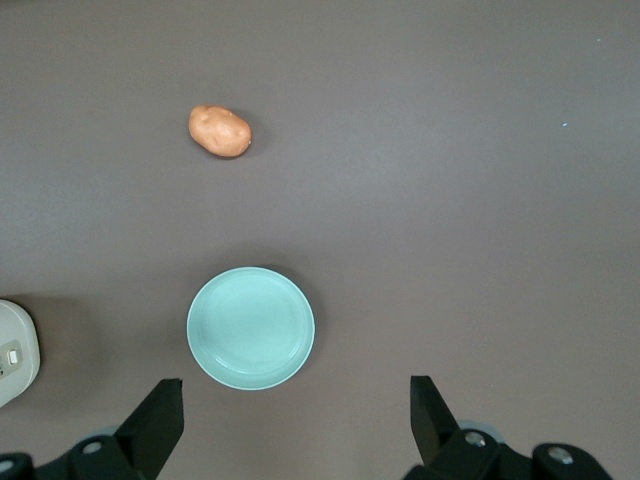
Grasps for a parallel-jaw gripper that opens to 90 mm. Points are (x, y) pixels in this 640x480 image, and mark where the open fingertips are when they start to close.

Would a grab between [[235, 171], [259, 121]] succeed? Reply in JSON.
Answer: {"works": false, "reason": "slips"}

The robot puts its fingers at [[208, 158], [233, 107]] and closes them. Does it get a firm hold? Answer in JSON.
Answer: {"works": true}

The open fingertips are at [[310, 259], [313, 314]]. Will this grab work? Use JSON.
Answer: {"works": false, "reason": "finger_hits_object"}

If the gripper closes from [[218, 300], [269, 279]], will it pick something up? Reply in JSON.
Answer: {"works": false, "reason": "too_narrow"}

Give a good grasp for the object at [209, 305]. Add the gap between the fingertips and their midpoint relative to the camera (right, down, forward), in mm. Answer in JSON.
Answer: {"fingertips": [[241, 262], [245, 317]], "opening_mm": 89, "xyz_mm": [-129, 79, 617]}

